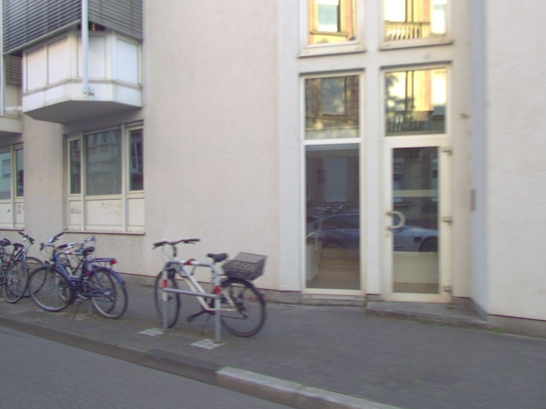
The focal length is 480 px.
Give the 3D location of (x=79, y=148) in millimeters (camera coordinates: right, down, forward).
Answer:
(-4137, -1160, 10026)

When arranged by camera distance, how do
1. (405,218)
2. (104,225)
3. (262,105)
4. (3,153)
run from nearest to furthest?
(405,218) → (262,105) → (104,225) → (3,153)

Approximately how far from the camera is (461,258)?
6.58 m

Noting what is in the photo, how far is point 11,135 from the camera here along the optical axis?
11.7 meters

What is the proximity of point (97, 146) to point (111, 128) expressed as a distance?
71 cm

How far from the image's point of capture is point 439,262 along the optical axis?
7.95 meters

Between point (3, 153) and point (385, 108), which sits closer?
point (385, 108)

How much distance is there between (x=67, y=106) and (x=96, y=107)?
0.53 metres

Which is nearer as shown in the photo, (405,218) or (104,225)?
(405,218)

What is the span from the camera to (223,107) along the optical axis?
25.4 feet

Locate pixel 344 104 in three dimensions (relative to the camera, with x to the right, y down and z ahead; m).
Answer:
(1.40, -1.90, 9.40)

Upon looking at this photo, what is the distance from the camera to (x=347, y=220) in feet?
39.2

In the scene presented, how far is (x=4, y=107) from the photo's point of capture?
9495 mm

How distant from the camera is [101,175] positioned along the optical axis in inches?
388

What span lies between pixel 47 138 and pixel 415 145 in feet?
27.2

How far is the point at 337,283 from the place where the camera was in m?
9.09

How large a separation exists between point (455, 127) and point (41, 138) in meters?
8.94

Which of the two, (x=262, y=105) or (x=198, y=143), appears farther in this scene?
(x=198, y=143)

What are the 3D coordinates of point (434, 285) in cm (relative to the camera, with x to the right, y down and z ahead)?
(265, 129, 792)

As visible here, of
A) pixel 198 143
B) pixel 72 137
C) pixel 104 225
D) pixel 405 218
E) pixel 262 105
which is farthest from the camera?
pixel 72 137

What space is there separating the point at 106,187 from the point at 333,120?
476 cm

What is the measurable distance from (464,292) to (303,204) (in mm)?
2482

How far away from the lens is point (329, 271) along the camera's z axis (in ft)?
30.1
